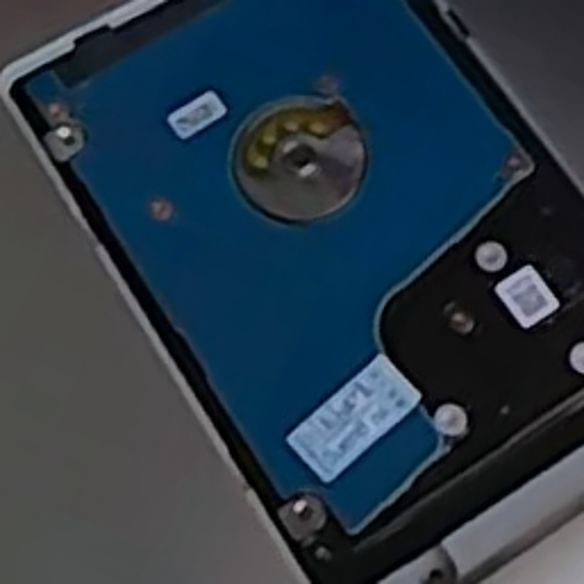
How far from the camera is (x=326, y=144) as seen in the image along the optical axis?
0.24m

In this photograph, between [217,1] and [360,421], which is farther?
[217,1]

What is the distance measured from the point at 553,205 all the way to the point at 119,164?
0.241 feet

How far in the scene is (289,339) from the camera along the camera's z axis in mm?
234

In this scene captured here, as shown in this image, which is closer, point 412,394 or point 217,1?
point 412,394

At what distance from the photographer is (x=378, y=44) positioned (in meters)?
0.25

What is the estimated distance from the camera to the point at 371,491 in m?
0.23

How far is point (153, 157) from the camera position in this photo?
24.6 centimetres

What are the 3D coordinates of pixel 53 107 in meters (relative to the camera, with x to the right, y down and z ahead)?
(-0.041, -0.032, 0.250)

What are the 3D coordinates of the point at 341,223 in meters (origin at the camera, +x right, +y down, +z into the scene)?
(0.008, -0.011, 0.239)

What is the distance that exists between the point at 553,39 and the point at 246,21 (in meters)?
0.05

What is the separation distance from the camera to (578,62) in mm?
246

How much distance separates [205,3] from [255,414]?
0.245 ft

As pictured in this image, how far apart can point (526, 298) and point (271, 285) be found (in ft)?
0.14

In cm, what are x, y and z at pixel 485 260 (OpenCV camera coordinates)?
(3.2, -0.5, 23.6)

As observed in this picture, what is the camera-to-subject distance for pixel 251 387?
0.758 feet

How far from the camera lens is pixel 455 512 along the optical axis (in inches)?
8.78

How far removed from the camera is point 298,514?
225 mm

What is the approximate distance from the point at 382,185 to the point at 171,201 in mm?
35

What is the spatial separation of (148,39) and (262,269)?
0.155 ft
